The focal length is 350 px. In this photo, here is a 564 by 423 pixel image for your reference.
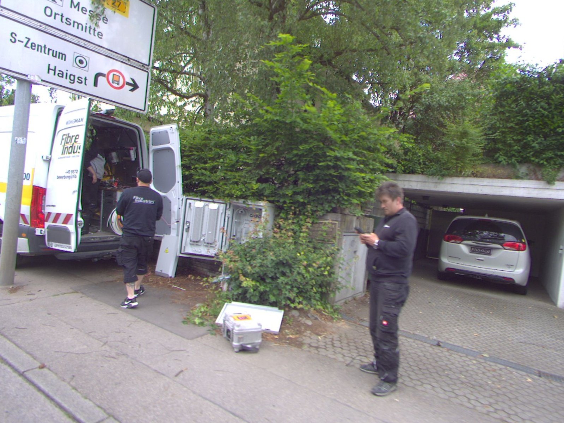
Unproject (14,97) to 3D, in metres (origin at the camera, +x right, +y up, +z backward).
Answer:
(-20.94, 8.61, -28.36)

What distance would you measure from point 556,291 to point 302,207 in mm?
6571

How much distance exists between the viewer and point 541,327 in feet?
17.9

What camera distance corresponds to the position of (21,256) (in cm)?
546

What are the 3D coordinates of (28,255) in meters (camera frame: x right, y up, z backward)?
(-3.82, -0.65, -5.38)

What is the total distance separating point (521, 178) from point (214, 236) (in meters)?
6.76

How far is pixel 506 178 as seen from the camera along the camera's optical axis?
7556 millimetres

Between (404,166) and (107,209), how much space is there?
6649 mm

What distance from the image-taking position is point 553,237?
9.06 metres

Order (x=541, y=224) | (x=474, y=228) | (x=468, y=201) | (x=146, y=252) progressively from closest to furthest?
(x=146, y=252)
(x=474, y=228)
(x=468, y=201)
(x=541, y=224)

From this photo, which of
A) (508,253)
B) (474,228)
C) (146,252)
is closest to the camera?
(146,252)

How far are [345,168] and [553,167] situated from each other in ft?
17.2

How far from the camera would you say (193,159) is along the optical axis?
6.25 m

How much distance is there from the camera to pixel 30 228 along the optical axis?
16.8ft

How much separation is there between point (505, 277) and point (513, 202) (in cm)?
215

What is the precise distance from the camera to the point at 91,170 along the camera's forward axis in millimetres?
6137

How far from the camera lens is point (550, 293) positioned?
8509mm

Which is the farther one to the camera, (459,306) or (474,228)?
(474,228)

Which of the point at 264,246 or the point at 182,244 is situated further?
the point at 182,244

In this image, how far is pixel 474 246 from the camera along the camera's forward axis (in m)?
7.89

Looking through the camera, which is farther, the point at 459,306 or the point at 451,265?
the point at 451,265

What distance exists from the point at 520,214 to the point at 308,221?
1075cm

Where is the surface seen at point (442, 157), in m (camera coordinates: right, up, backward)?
(4.07, 1.32, -8.71)
